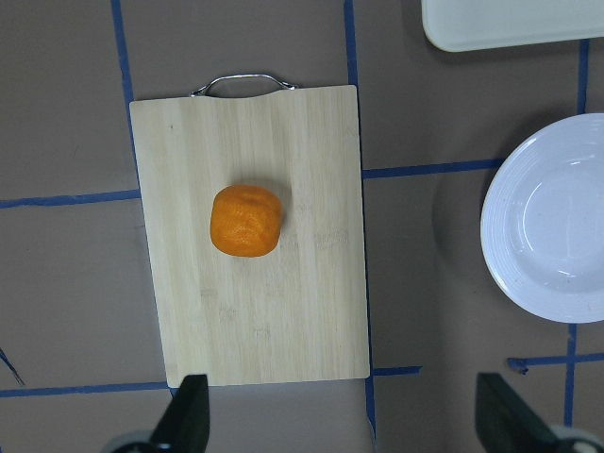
Operator: How far away from the viewer does the orange seen at (247, 219) sit? (in centimeters)
Robot: 41.9 cm or so.
Operator: So how far is pixel (390, 356) from the orange seen at (247, 219)? (in centimeters)
Robot: That's roughly 24.4 cm.
Operator: Range to pixel (390, 356)? (in centimeters)
Robot: Looks like 51.7 cm.
Operator: Give the depth of pixel (163, 55) relative to the camera. (in centimeters)
Robot: About 45.9 cm.
Operator: Along the viewing direction, how far away is pixel (520, 264)? (in centimeters)
Robot: Roughly 47.0 cm from the viewpoint.
Operator: Could you tell me how far apart pixel (520, 264) and pixel (142, 365) really are? (in centimeters)
Robot: About 45.1 cm, straight-line.
Operator: Estimate how far from the lens pixel (19, 257) is. (in centimeters)
Robot: Its depth is about 50.5 cm.
